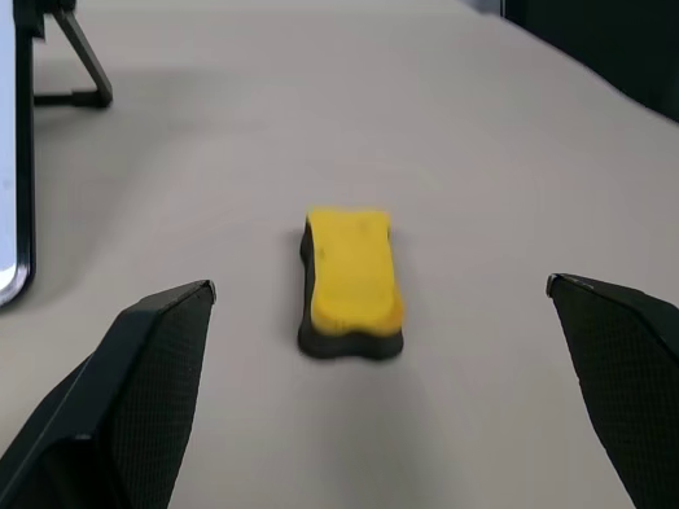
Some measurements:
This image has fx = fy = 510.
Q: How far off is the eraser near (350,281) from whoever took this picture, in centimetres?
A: roughly 19.5cm
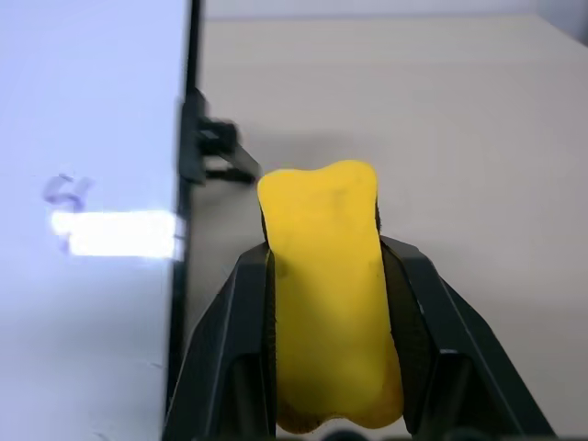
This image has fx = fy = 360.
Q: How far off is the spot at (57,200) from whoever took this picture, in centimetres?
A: roughly 12.8cm
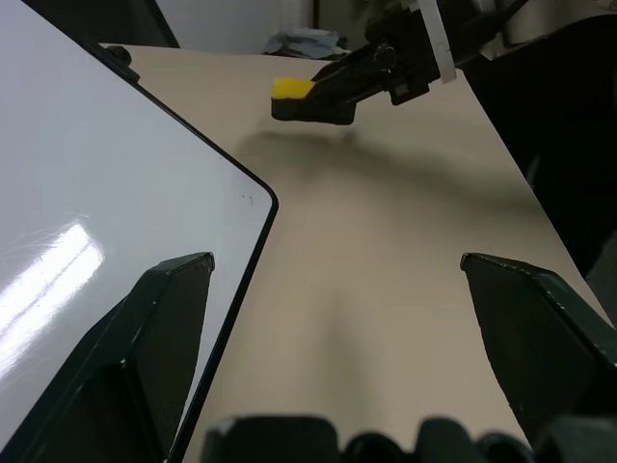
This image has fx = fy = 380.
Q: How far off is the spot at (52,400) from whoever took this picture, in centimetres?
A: roughly 5.4cm
